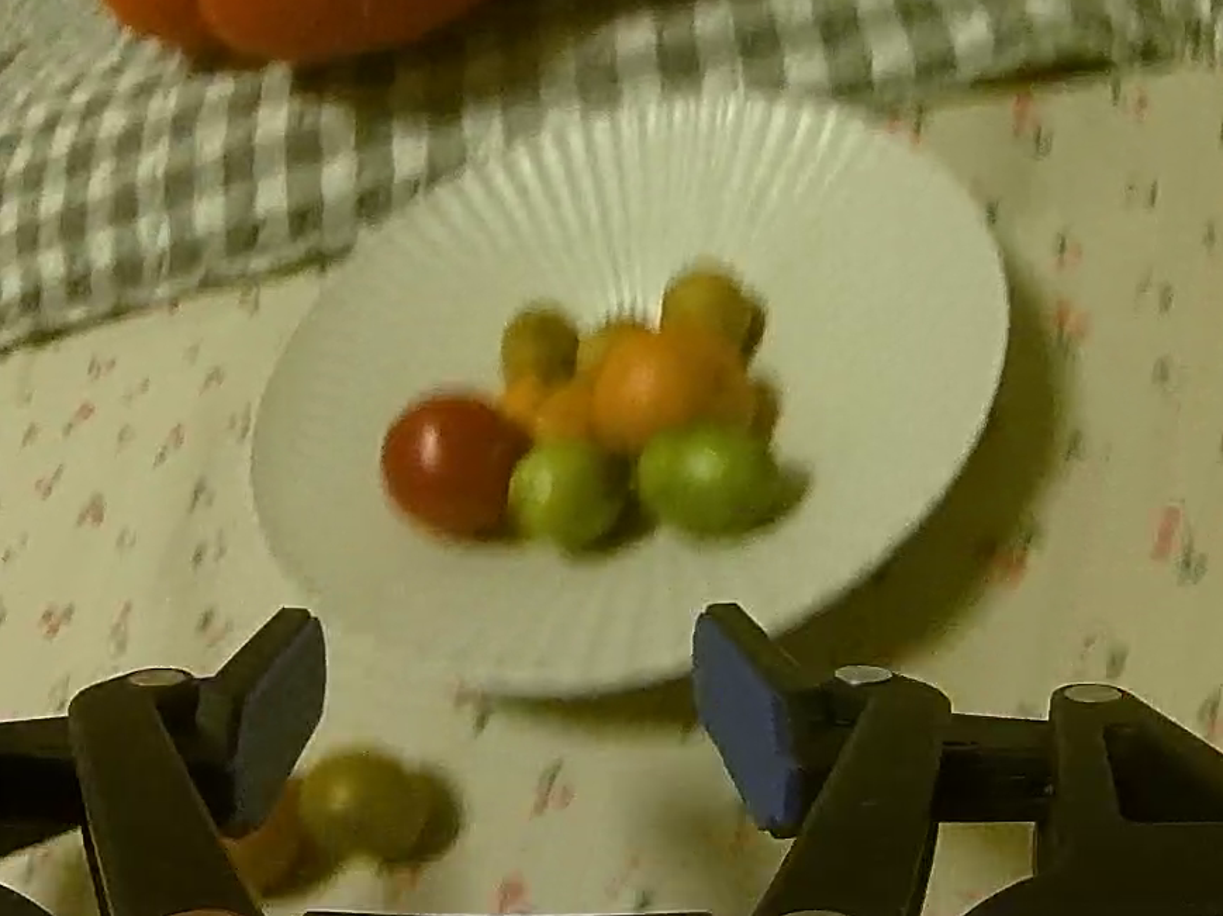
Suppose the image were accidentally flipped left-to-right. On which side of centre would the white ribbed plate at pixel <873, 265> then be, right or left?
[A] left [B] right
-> [A]
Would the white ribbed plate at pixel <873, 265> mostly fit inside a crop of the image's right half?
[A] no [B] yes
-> [B]
